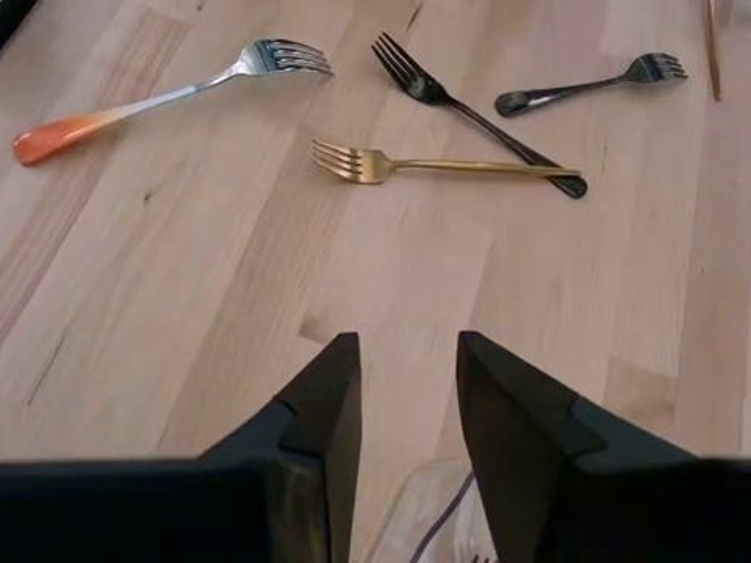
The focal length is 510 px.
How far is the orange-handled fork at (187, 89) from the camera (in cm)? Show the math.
True size ~ 19.5 cm
Edge pixels: (12, 142), (318, 50)
Size in pixels = sqrt((318 - 12)**2 + (142 - 50)**2) = 320 px
Distance = focal length * true size / size in pixels = 510 * 19.5 / 320 = 31.1 cm
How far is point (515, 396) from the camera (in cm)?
7.5
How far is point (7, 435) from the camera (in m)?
0.25
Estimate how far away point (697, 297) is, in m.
0.34
